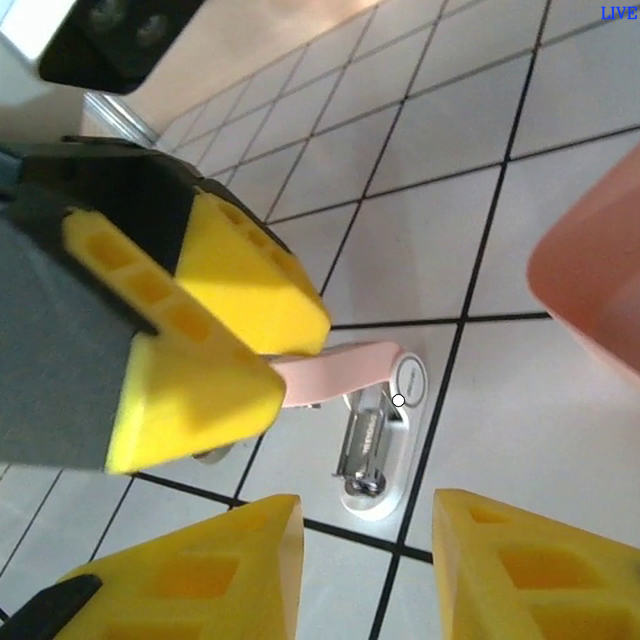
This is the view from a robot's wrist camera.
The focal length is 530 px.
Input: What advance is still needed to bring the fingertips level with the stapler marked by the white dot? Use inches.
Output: 4.1 inches or so.
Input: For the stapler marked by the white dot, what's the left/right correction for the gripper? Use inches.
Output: 0.6 inches to the right, more or less.
